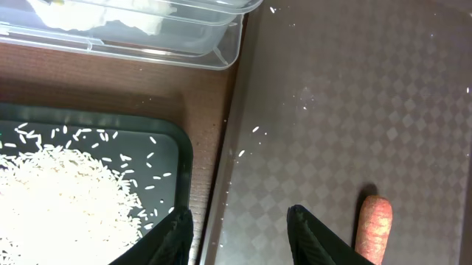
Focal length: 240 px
Suppose a sheet of paper hides the photo's right half. Would most of the carrot be hidden?
yes
Tapping the carrot on its right edge sends it which way, toward the centre or away from the centre of the image?
toward the centre
